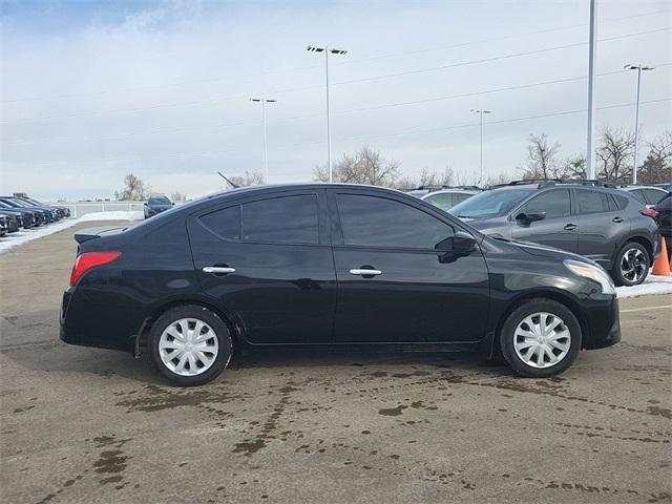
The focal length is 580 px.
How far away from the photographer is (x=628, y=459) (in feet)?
11.3

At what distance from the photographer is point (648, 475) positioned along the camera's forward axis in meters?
3.25

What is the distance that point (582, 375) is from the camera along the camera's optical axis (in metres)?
4.98

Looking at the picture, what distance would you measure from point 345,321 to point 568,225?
5613 millimetres

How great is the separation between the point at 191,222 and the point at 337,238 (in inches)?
47.5

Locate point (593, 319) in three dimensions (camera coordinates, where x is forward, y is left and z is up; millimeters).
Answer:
(4934, -2204, -579)

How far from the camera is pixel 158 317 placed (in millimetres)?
4680

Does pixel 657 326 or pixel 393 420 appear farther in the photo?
pixel 657 326

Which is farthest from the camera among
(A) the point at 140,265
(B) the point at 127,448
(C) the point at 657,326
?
(C) the point at 657,326

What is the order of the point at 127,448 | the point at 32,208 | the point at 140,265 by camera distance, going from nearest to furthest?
the point at 127,448 → the point at 140,265 → the point at 32,208

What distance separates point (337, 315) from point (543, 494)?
83.2 inches

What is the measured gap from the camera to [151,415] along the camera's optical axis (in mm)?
4121

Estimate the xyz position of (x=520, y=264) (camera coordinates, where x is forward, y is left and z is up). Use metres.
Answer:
(4.85, -1.55, -0.10)

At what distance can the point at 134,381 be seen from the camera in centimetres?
484

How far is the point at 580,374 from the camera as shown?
5.01 m

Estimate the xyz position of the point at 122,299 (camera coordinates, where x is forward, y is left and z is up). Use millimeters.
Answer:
(4570, 1693, -378)

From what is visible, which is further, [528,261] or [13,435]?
[528,261]

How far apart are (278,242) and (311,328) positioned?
75 centimetres

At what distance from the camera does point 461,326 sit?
482 cm

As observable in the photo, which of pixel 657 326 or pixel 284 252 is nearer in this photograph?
pixel 284 252

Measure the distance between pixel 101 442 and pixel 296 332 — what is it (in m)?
1.67

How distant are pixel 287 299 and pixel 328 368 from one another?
0.91 m

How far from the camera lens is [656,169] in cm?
5553
